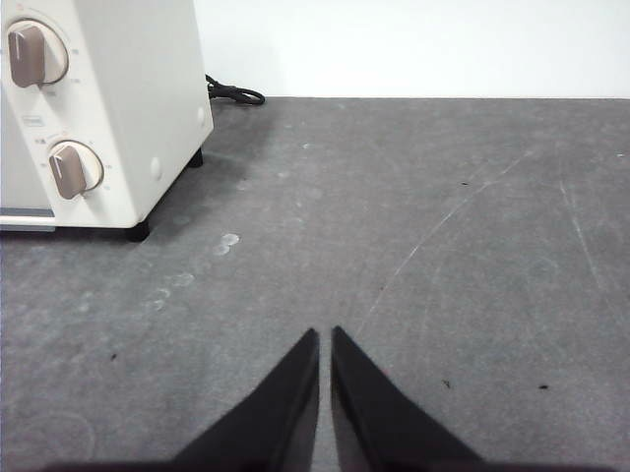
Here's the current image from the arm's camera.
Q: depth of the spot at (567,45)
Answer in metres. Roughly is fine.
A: Approximately 0.63 metres
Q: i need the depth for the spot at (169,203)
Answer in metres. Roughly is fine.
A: Approximately 0.42 metres
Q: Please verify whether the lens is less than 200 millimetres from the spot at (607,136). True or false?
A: False
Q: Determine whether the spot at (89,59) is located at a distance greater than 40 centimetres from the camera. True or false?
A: False
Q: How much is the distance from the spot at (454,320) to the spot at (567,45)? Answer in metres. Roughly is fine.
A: Approximately 0.54 metres
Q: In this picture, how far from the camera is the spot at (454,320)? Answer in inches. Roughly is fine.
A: Approximately 11 inches
